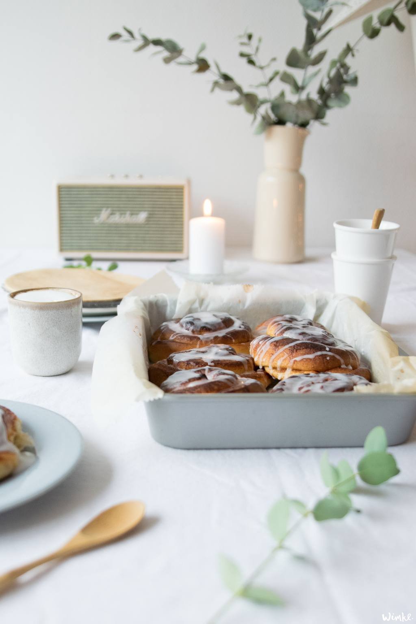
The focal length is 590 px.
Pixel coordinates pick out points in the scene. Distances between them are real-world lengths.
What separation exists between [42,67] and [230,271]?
3.08ft

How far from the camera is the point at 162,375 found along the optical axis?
672 millimetres

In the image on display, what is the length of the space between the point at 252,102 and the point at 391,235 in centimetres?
77

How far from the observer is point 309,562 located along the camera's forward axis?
17.5 inches

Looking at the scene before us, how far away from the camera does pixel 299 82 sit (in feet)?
6.10

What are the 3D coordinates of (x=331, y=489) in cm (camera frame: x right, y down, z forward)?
(11, 15, 51)

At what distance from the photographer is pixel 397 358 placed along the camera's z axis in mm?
691

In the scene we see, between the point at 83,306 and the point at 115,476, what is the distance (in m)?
0.49

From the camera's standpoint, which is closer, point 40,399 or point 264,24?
point 40,399

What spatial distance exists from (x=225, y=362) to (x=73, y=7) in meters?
1.49

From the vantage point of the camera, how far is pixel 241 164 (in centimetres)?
191

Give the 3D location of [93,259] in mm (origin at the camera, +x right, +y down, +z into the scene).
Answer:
(-323, -148, 1683)

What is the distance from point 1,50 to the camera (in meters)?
1.79

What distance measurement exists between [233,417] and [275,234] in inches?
44.0

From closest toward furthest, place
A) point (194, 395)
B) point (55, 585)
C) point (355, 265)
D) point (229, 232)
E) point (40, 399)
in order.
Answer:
1. point (55, 585)
2. point (194, 395)
3. point (40, 399)
4. point (355, 265)
5. point (229, 232)

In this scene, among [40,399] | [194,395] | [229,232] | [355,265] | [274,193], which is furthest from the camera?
[229,232]

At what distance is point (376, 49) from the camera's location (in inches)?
72.9

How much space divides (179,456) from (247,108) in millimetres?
1227

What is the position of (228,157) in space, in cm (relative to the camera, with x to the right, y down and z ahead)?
(7, -49, 190)

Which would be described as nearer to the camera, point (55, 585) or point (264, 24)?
point (55, 585)

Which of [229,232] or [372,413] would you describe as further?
[229,232]

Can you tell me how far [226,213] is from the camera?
1.96 m

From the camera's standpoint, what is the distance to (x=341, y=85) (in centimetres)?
156
